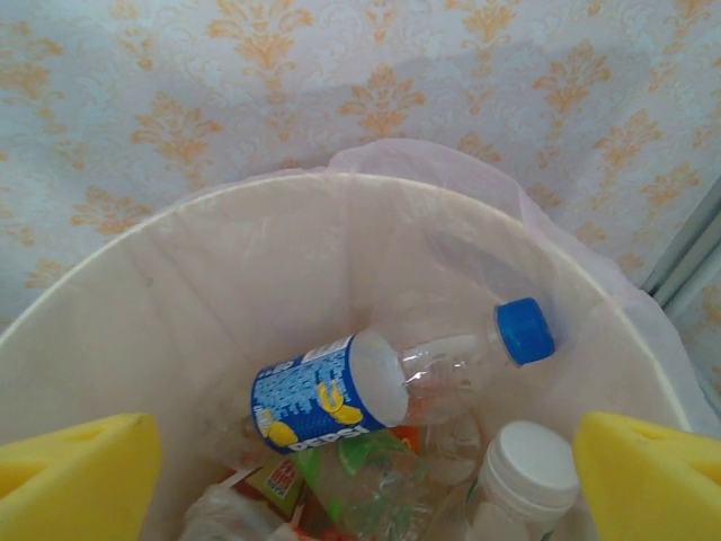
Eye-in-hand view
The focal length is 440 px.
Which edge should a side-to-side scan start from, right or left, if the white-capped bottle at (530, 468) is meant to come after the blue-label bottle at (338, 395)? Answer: left
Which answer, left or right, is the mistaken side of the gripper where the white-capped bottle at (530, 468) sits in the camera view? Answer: left
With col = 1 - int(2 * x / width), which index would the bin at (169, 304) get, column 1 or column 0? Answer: column 1
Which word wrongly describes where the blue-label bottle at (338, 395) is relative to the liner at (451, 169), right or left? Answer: right
